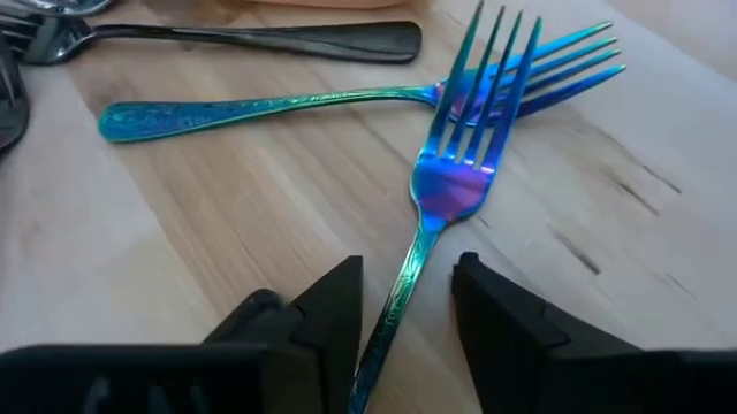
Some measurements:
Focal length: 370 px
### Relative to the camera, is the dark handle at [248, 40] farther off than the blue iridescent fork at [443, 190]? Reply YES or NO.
YES

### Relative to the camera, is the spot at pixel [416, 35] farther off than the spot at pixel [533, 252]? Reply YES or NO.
YES

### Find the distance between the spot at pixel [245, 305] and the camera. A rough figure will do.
Around 0.10 m

